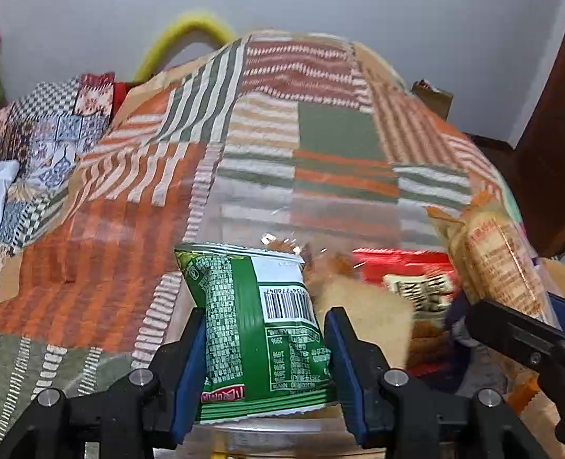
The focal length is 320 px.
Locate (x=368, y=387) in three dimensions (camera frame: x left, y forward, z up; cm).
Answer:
(-2.3, 7.4, -4.1)

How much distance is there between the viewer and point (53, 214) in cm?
34.4

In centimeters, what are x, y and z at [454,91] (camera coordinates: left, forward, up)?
(-99.8, 154.8, 79.7)

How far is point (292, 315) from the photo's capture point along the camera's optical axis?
106 millimetres

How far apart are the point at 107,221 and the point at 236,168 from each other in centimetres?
13.4

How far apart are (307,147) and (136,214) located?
0.200 meters

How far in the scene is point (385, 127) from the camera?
16.24 inches

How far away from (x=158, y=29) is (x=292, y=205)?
127.3 cm

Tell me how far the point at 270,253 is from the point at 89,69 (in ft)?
5.025

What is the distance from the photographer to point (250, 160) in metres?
0.325

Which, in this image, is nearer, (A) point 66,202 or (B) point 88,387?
(B) point 88,387

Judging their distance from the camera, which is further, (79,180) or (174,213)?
(79,180)

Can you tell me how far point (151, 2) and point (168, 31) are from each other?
0.160 m

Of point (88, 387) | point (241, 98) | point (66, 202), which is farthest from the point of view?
point (241, 98)

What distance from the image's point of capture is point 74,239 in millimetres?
247

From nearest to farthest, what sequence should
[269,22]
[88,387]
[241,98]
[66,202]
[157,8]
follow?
[88,387], [66,202], [241,98], [157,8], [269,22]

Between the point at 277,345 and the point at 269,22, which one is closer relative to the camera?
the point at 277,345

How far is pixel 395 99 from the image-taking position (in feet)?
1.543

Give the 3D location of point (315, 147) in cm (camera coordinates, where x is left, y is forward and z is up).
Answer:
(-3.8, 36.2, 9.4)

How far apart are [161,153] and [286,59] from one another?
0.269 m

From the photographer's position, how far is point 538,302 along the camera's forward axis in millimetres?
107

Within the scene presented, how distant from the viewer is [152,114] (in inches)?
16.39

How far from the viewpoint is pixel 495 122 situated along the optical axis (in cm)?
174.3
